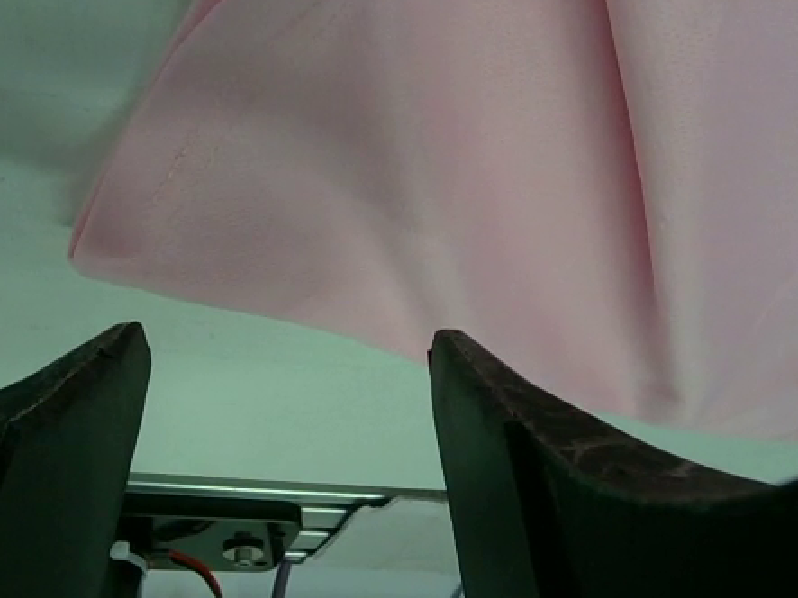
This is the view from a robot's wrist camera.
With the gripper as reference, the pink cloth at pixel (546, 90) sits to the right.
